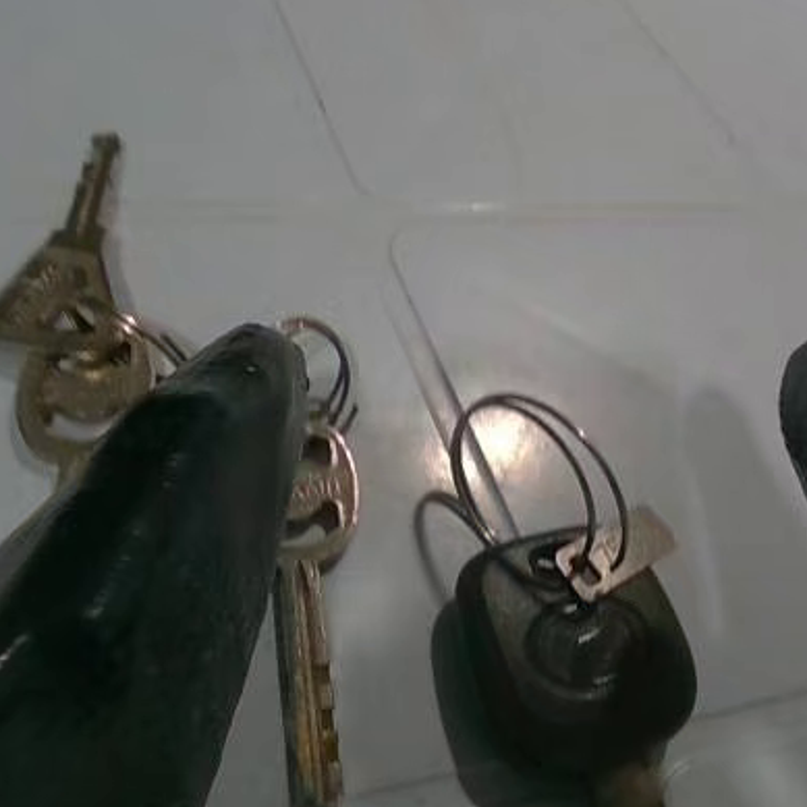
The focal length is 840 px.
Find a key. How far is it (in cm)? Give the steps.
Pixel: (583, 681)
Edge pixels: (487, 713), (690, 651)
Apparent span = √((690 − 487)² + (713 − 651)²) = 212 px
Physical span ≈ 3.0 cm
Depth = focal length × physical span / apparent span = 840 × 3.0 / 212 = 11.9 cm
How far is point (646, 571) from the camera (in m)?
0.126
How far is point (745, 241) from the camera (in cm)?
19.9
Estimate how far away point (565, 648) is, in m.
0.115
